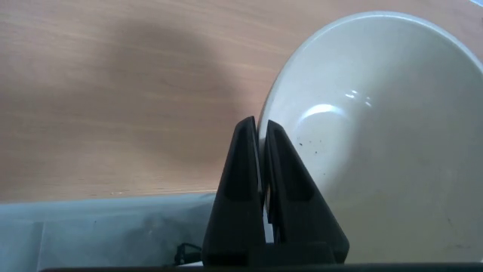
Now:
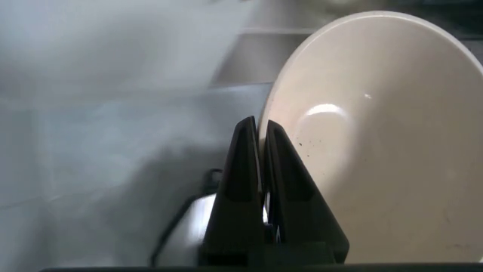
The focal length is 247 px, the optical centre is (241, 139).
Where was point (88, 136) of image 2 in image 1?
[81, 240]
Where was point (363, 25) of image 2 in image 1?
moved
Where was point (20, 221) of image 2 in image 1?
out of view
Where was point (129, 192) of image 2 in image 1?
out of view
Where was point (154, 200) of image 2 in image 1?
out of view
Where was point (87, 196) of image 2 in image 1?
out of view
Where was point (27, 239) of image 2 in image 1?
out of view
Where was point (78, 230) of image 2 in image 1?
out of view
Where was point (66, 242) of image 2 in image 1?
out of view
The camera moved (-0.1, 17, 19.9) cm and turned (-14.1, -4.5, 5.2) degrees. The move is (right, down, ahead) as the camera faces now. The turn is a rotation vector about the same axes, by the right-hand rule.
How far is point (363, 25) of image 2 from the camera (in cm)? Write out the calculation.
Same point in image 1: it moved, so can't triangulate
Depth by eye ≈ 12.6 cm
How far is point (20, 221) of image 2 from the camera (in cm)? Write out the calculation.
Same point in image 1: out of view, so can't triangulate
Depth by eye ≈ 49.8 cm
